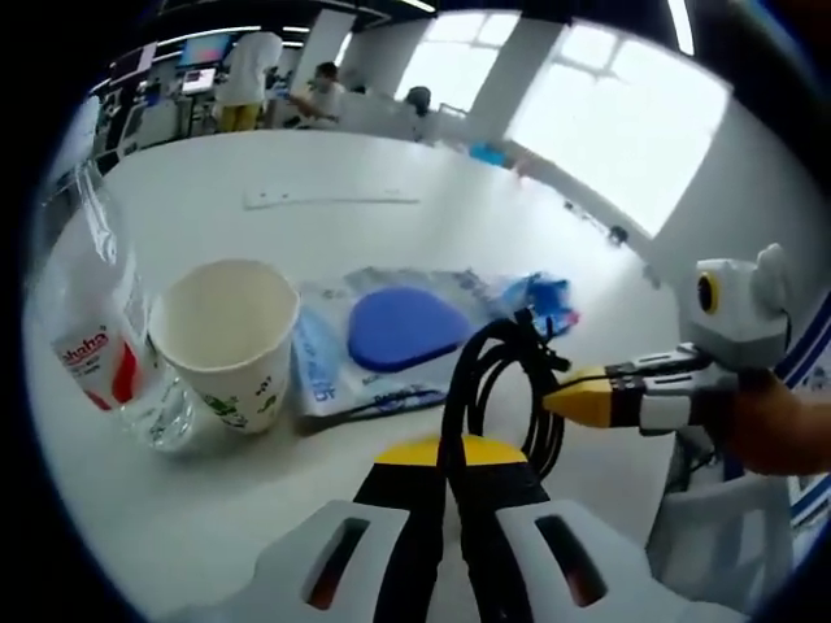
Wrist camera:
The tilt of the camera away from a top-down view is 49°.
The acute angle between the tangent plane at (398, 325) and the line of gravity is 86°.
